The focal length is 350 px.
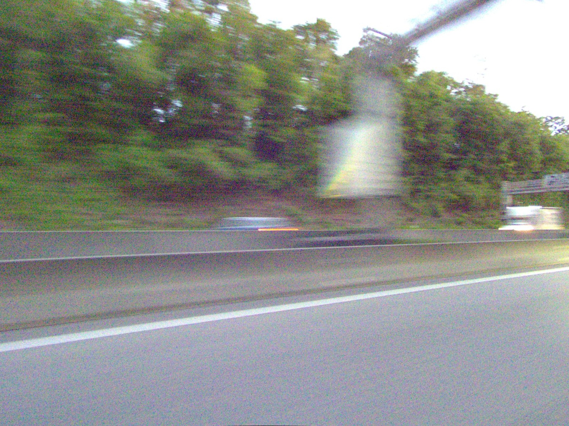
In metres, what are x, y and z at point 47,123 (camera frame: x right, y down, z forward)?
(-22.55, -8.22, 32.36)

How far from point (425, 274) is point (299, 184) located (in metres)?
32.0

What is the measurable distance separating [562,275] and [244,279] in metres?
8.83

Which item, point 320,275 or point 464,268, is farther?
point 464,268

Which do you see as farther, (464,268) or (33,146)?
(33,146)

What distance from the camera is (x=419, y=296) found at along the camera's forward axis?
676 centimetres

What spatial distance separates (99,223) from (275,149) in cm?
2568

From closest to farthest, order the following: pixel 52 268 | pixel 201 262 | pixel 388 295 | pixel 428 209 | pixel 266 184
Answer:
pixel 52 268, pixel 201 262, pixel 388 295, pixel 266 184, pixel 428 209

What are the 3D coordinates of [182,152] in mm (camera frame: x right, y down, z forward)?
(-9952, -5680, 33725)

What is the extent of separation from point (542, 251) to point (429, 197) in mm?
43527

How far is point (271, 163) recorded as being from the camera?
142ft

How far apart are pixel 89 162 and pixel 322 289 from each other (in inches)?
1324

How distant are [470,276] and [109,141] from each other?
34092 mm

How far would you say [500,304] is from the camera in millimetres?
6325

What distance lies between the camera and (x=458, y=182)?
57.4 metres

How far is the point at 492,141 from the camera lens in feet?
227

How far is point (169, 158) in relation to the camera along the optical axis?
32.1 meters

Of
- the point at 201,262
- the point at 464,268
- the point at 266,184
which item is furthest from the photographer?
the point at 266,184

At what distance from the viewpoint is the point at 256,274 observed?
630 cm

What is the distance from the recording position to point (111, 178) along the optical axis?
32.1m

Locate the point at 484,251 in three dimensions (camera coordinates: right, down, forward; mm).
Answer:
(5807, 1086, 10472)

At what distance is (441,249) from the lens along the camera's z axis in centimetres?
937

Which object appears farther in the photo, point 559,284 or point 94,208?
point 94,208
